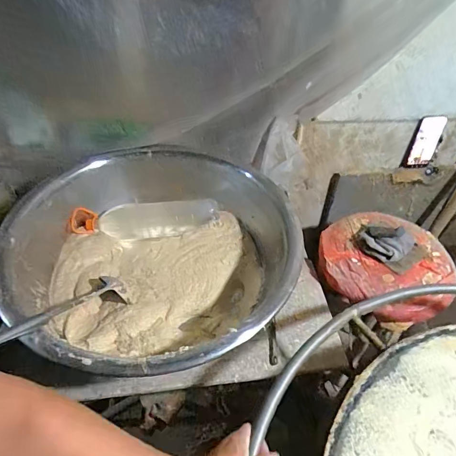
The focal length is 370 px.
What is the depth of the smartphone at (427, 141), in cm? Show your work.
Edges: (436, 115), (414, 167)
Real span across the view ≈ 16.6 cm
Span in the image = sqrt((436 - 414)^2 + (167 - 115)^2) = 56 px
Distance = focal length * real span / span in the image = 370 * 16.6 / 56 = 109.7 cm
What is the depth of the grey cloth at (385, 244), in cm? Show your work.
Edges: (356, 241), (415, 243)
Real span across the view ≈ 14.6 cm
Span in the image = sqrt((415 - 356)^2 + (243 - 241)^2) = 59 px
Distance = focal length * real span / span in the image = 370 * 14.6 / 59 = 91.6 cm
